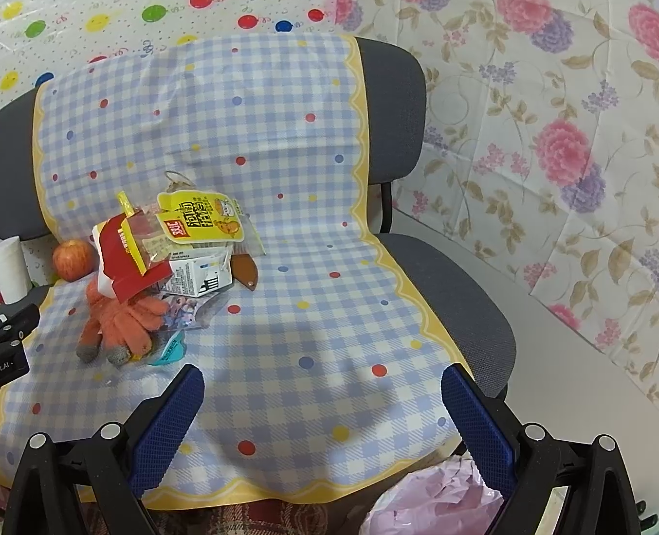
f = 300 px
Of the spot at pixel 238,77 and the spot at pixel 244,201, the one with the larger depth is the spot at pixel 244,201.
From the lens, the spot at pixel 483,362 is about 29.5 centimeters away.
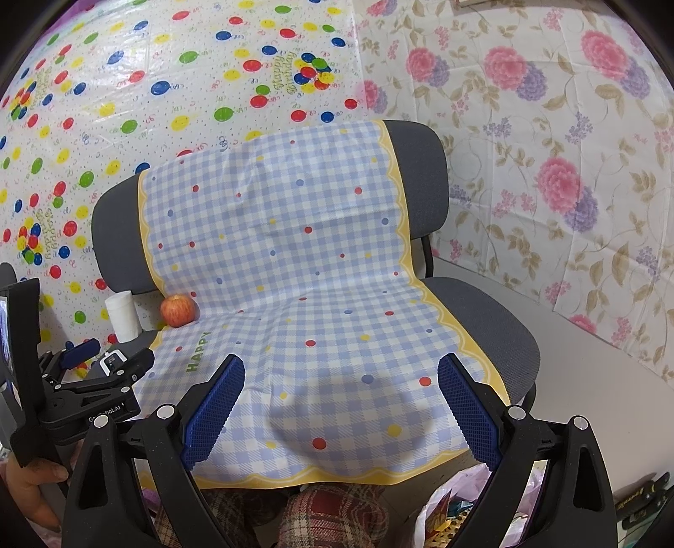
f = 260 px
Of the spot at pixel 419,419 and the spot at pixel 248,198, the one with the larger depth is the spot at pixel 248,198.
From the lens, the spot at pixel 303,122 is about 65.6 centimeters away.
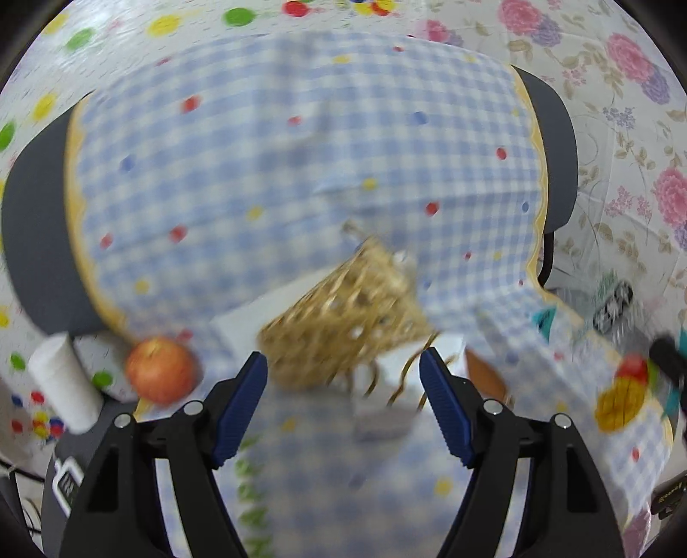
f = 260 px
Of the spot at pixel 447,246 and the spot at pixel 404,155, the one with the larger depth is the spot at pixel 447,246.
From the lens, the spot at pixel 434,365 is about 9.9 centimeters away.
